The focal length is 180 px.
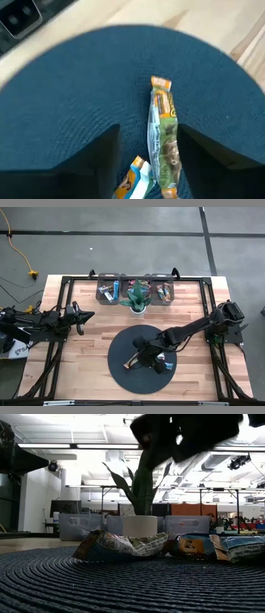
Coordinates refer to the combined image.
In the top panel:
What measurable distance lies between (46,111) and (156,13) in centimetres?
20.1

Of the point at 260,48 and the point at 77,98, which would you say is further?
the point at 260,48

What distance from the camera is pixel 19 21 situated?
198 millimetres

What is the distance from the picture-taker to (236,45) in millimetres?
265

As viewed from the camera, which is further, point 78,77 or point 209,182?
point 78,77

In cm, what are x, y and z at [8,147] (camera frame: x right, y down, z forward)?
(-13.4, 5.1, 18.9)

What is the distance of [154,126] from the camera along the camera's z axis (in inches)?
7.78

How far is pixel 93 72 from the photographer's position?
0.22m

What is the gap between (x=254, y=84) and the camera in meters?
0.25

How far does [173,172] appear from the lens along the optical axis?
18.0cm

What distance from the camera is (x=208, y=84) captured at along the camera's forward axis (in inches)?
9.40

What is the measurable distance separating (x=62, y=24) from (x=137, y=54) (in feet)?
0.35

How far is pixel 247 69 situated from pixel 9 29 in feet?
1.01

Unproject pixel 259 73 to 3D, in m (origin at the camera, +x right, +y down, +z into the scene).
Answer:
(0.182, -0.037, 0.257)

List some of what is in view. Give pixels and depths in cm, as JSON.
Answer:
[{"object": "blue-white bar", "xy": [137, 180], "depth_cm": 18.1}, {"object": "green-and-orange granola bar", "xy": [164, 135], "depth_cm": 19.1}]

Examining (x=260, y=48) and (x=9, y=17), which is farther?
(x=260, y=48)

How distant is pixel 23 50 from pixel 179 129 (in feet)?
0.71

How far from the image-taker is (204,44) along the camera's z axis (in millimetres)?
255
